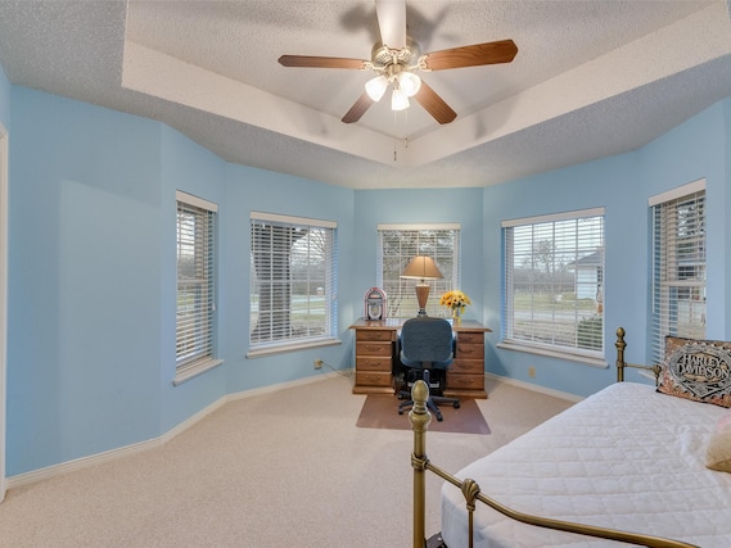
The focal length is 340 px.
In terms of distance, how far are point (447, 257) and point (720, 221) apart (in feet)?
8.51

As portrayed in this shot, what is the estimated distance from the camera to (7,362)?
7.08ft

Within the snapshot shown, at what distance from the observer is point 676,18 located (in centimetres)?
182

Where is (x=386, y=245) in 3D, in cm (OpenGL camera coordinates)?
(29, 37, -451)

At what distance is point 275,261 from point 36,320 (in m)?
2.09

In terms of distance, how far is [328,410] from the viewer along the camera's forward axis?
3.30 m

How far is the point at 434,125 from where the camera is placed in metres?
3.24

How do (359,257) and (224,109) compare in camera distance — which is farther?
(359,257)

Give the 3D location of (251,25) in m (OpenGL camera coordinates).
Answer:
(-0.65, 1.42, -1.98)

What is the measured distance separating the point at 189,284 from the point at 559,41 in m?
3.38

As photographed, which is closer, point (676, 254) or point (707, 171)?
point (707, 171)

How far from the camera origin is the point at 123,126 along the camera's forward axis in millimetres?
2527

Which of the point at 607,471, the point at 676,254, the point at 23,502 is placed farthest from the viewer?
the point at 676,254

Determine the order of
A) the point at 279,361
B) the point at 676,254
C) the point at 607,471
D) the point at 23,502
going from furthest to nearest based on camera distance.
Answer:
the point at 279,361, the point at 676,254, the point at 23,502, the point at 607,471

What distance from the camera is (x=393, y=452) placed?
2.50 meters

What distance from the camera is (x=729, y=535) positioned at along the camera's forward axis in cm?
90

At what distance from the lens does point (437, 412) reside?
10.1 feet

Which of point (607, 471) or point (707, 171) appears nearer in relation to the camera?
point (607, 471)

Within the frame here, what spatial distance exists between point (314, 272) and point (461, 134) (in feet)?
7.62

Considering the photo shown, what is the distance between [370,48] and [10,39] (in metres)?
1.87

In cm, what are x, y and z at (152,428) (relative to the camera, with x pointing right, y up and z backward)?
(-159, -116, -264)

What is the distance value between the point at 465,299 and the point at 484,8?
276 centimetres

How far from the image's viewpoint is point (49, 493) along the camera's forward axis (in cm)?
213
